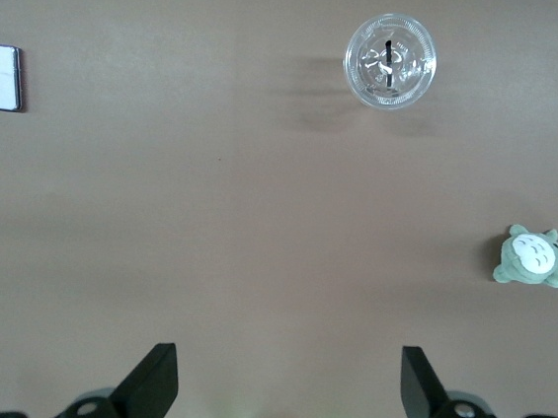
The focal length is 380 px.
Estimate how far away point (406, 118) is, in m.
0.56
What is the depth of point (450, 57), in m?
0.54
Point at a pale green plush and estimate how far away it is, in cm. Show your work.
Location: (534, 258)
Edges: (530, 283), (537, 233)
Apparent size = sqrt((537 - 530)^2 + (283 - 233)^2) = 50 px
True size: about 7.3 cm
Distance from the camera = focal length * true size / apparent size = 380 * 7.3 / 50 = 55.5 cm
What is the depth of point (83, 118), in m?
0.55
